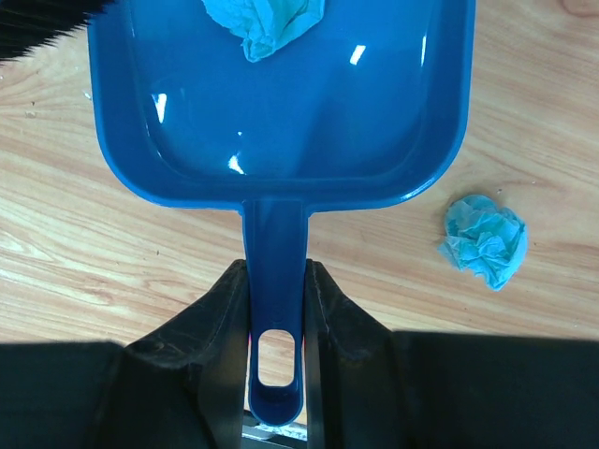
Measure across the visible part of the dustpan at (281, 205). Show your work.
Real size ≈ 12.9 cm
Edges: (281, 49), (281, 423)
Size in the image = 423 - 49 = 374 px
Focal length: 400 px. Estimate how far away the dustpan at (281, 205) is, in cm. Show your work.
Depth = focal length · real size / size in the image = 400 · 12.9 / 374 = 13.8 cm
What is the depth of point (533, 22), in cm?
14.8
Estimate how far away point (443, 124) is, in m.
0.13
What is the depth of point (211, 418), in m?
0.07
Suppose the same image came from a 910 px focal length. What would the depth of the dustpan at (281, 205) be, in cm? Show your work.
Depth = focal length · real size / size in the image = 910 · 12.9 / 374 = 31.4 cm
